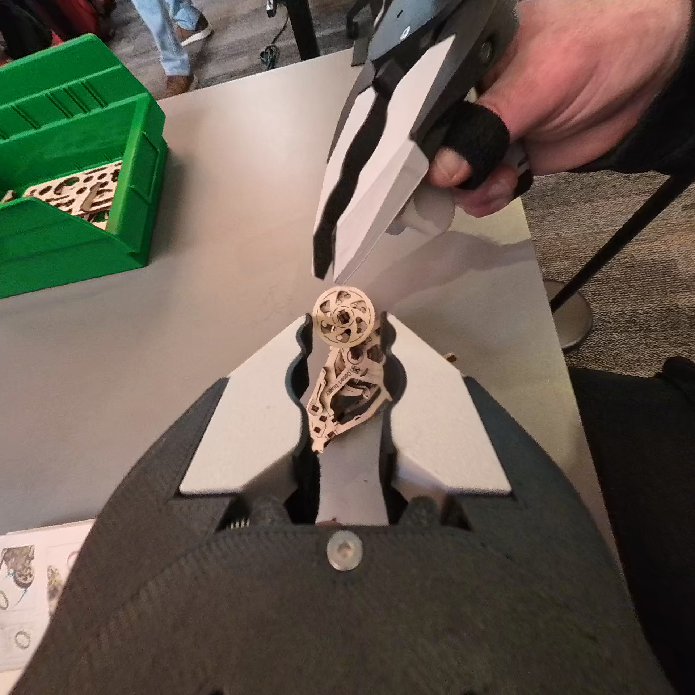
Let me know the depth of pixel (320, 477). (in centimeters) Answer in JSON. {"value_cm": 20.6}
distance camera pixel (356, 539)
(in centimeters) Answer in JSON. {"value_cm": 5.1}
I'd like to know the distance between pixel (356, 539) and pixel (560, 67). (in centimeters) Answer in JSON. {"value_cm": 18.7}
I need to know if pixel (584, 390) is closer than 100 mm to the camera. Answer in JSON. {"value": false}
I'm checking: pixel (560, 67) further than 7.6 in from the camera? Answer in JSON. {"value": false}
